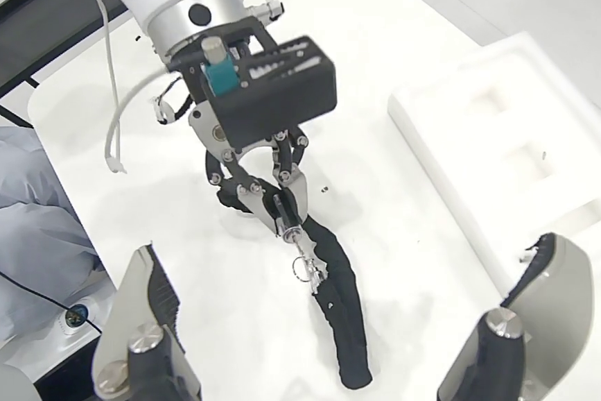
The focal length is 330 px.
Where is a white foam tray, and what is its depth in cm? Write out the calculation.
Pixel: (521, 157)
Endpoints: (466, 57), (598, 271)
Apparent span = √((598 - 466)² + (271 - 57)²) = 251 px
Actual span ≈ 30.3 cm
Depth = focal length · actual span / apparent span = 330 · 30.3 / 251 = 39.8 cm
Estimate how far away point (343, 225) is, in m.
0.42
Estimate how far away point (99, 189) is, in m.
0.46
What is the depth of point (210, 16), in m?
0.21
